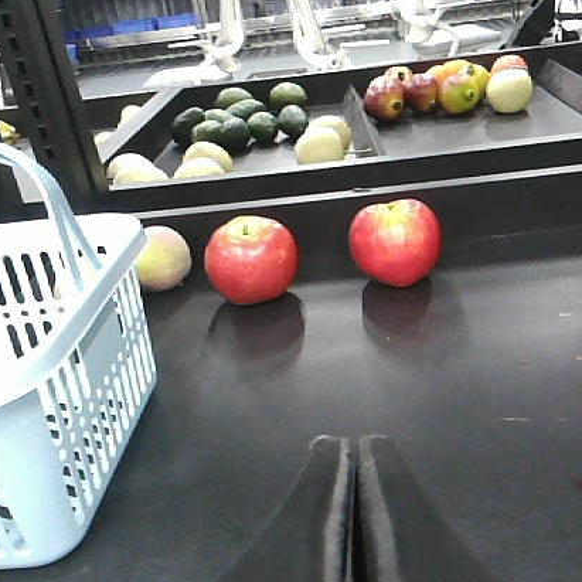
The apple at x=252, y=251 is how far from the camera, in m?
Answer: 0.715 m
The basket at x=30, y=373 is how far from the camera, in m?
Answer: 0.380 m
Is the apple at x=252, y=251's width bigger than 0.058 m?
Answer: yes
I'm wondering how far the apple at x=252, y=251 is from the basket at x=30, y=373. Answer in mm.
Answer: 356 mm
